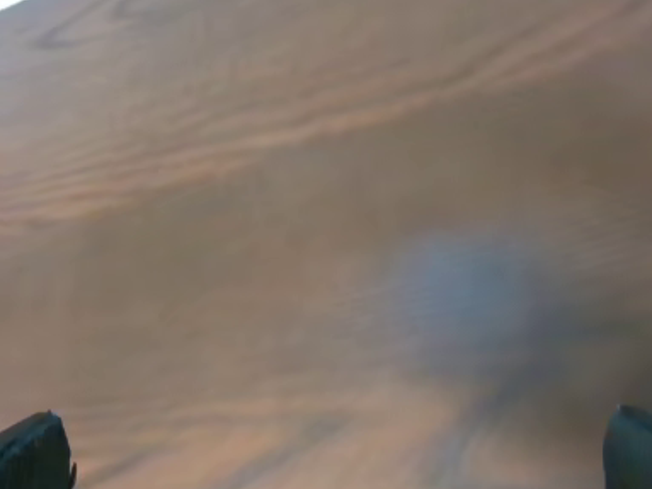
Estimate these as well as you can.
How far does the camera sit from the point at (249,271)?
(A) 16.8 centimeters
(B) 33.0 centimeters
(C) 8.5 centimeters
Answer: (B)
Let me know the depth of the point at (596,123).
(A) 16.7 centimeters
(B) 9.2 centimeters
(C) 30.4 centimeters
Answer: (C)
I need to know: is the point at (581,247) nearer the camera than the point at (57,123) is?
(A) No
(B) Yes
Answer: (B)
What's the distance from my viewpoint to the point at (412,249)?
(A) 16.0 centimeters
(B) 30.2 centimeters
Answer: (B)
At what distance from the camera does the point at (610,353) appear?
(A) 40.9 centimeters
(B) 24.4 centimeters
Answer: (B)
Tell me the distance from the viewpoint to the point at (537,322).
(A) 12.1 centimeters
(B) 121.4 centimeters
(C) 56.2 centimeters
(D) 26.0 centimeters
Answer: (D)
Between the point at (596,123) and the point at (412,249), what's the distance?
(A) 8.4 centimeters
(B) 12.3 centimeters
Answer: (B)
